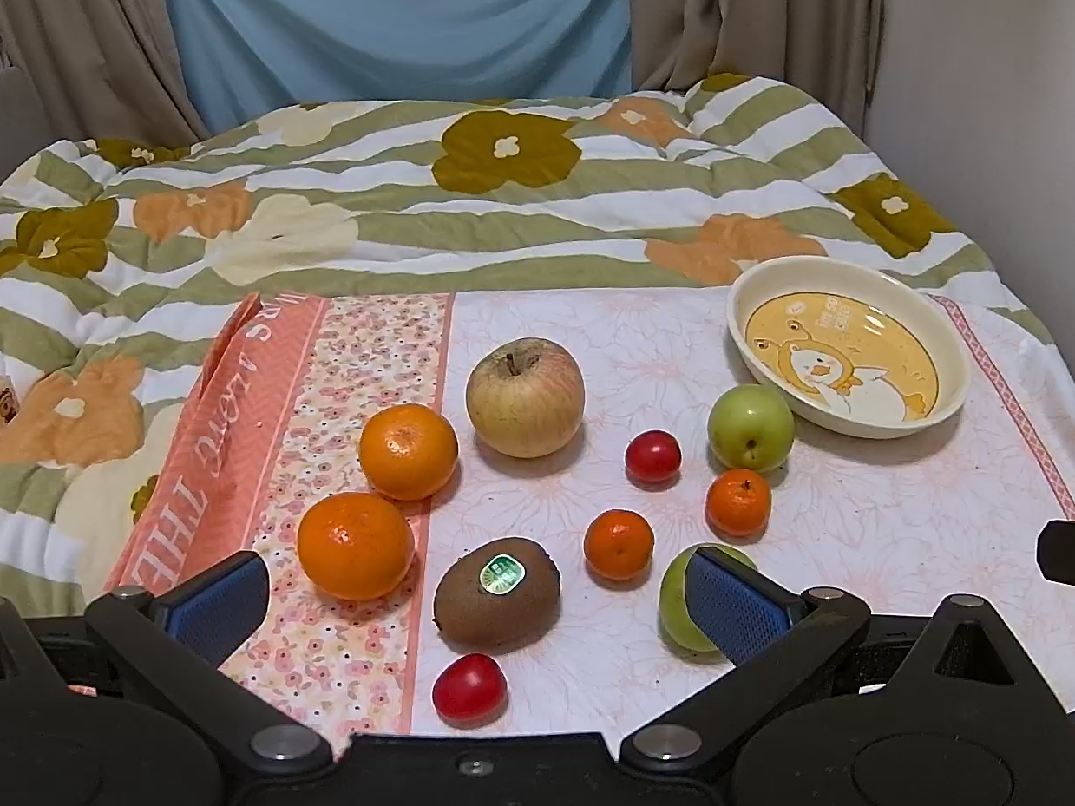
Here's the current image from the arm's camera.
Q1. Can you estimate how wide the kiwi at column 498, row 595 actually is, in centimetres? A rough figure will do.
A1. About 6cm.

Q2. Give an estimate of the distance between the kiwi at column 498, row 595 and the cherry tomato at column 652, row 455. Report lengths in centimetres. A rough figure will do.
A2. It's about 13cm.

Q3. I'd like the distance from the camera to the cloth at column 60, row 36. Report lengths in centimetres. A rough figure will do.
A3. Roughly 115cm from the viewpoint.

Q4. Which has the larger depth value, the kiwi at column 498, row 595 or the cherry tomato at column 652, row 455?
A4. The cherry tomato sits farther back.

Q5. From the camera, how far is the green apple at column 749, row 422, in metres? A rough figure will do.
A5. About 0.35m.

